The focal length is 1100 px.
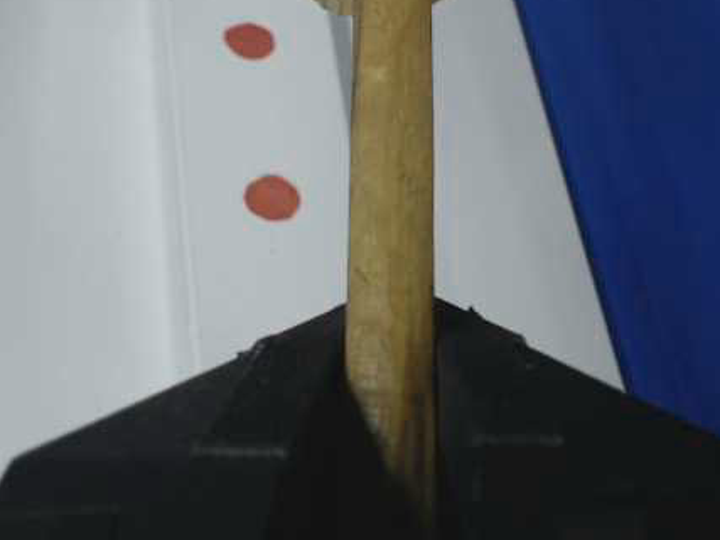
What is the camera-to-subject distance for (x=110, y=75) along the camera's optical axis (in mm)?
377

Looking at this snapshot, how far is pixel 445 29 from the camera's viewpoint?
0.421 m

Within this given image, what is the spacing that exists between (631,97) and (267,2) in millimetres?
147

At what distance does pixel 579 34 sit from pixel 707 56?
5.7cm

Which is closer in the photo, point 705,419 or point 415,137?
point 415,137

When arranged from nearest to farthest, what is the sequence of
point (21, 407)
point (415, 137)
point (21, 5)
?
point (415, 137)
point (21, 407)
point (21, 5)

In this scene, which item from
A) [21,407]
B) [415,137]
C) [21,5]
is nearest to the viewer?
[415,137]

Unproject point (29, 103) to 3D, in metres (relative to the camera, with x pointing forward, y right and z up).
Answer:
(0.364, -0.109, 0.055)

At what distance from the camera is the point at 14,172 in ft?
1.151

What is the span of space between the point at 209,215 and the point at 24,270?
0.058 meters

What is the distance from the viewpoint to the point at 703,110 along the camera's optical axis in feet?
1.420

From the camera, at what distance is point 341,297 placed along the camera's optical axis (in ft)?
1.111

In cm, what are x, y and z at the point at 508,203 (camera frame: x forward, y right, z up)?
(38.8, 5.3, 2.4)

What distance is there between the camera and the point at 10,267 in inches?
13.20

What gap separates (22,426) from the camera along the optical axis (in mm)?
313

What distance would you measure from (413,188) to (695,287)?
0.933 feet

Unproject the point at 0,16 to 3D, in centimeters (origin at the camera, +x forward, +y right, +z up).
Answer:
(37.8, -12.2, 8.7)

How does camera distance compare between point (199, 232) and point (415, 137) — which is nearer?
point (415, 137)

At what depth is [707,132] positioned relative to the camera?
0.427m

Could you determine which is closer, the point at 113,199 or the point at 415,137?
the point at 415,137

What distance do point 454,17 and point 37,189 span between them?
6.83 inches

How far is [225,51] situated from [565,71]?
0.137 meters

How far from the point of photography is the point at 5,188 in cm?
34.8
